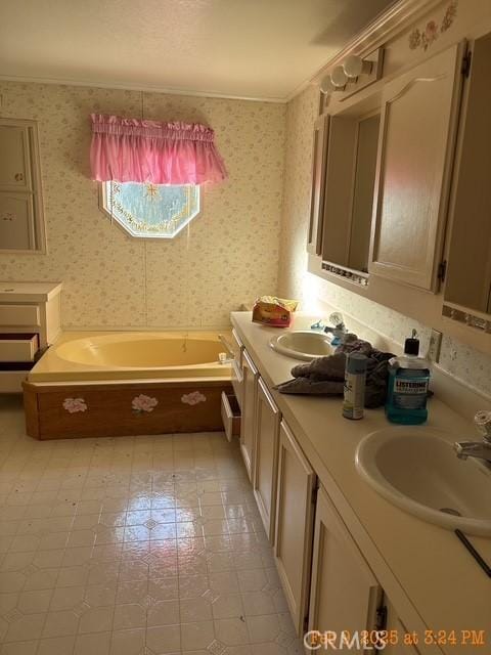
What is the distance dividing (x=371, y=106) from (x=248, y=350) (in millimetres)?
1142

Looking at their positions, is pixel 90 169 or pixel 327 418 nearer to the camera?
pixel 327 418

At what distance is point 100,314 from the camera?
3.81m

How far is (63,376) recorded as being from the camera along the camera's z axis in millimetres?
2961

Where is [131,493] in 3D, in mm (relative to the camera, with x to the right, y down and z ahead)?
(-572, 834, 2449)

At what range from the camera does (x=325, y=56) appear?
2672 millimetres

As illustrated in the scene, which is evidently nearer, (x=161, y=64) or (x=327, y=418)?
(x=327, y=418)

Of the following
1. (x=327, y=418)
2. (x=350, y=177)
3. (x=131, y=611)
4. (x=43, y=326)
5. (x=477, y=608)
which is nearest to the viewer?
(x=477, y=608)

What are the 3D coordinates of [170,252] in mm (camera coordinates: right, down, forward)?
(-585, -585, 3799)

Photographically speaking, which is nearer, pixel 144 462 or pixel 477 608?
pixel 477 608

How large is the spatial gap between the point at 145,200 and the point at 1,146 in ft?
3.39

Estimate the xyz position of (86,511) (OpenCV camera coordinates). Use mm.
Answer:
(-746, 862, 2291)

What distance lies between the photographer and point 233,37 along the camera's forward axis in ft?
7.96

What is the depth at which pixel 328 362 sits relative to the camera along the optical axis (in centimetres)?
162

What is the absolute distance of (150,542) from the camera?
2082 mm

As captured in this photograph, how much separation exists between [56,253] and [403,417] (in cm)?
302

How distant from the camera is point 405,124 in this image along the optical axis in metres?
1.47

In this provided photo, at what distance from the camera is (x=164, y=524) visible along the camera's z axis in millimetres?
2209

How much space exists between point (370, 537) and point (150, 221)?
323cm

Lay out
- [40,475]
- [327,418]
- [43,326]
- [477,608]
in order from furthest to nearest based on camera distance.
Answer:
[43,326] → [40,475] → [327,418] → [477,608]

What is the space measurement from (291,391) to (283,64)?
7.04 feet

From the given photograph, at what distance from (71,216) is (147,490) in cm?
215

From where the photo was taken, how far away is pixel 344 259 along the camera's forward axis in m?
2.24
